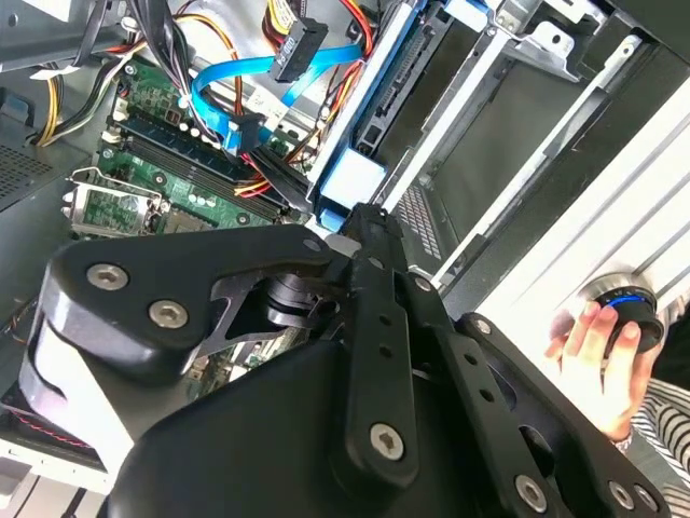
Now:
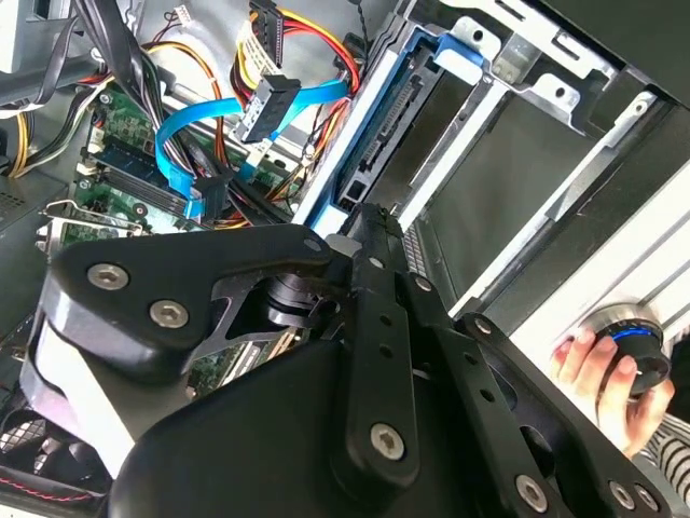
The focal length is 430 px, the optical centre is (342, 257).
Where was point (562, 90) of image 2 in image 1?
[558, 37]
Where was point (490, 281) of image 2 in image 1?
[493, 218]
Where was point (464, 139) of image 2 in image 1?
[470, 86]
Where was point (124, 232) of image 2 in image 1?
[144, 200]
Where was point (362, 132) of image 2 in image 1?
[378, 81]
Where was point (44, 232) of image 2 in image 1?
[70, 198]
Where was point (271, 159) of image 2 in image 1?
[284, 129]
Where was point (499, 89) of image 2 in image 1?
[502, 37]
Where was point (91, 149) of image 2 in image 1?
[116, 117]
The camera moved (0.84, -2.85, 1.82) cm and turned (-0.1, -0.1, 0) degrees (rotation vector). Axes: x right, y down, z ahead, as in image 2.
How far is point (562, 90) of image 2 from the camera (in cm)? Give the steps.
Match in image 1: (558, 37)
Lens distortion: small
Corrected for the turn = (558, 37) rotated by (0.1, 0.1, 0) degrees = (559, 36)
Shift in y = 36 - 90 = -54 px
Pixels from centre = 36 - 257 = -221 px
Depth = (focal length * move down - pixels from centre * move ahead) / shift = (430 * (-2.85) - (-221) * 1.82) / (-54) = (-1225.5 - (-402.22)) / (-54) = -823.28 / (-54) = 15.2 cm
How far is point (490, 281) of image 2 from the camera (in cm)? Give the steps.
Match in image 1: (493, 218)
Lens distortion: small
Corrected for the turn = (493, 218) rotated by (0.1, 0.1, 0) degrees = (494, 217)
Shift in y = 217 - 281 = -64 px
Pixels from centre = 217 - 257 = -40 px
Depth = (focal length * move down - pixels from centre * move ahead) / shift = (430 * (-2.85) - (-40) * 1.82) / (-64) = (-1225.5 - (-72.8)) / (-64) = -1152.7 / (-64) = 18.0 cm
